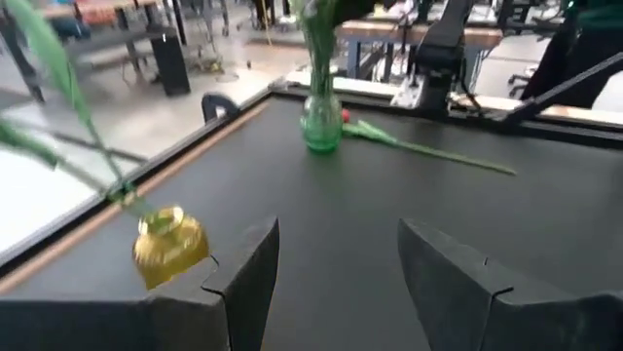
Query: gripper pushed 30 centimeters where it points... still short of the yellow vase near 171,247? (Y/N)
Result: N.
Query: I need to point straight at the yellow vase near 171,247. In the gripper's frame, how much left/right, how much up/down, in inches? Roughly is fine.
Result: 5 inches to the left, 4 inches down.
